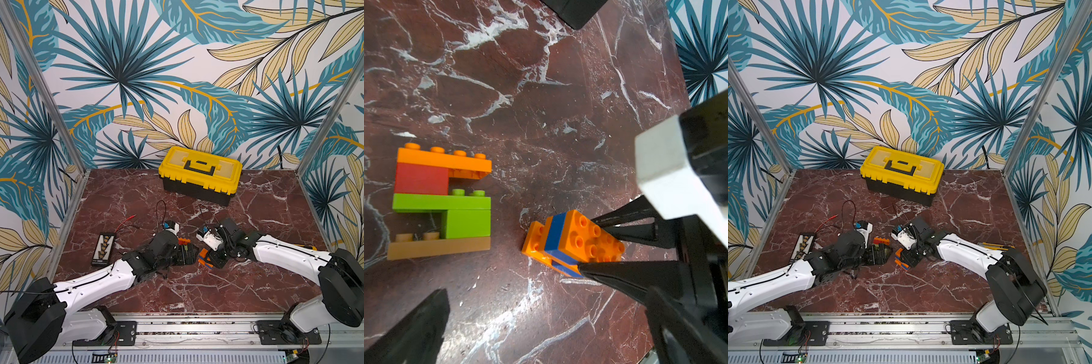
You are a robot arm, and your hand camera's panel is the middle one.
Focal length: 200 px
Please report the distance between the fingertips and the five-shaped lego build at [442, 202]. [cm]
~9.6 cm
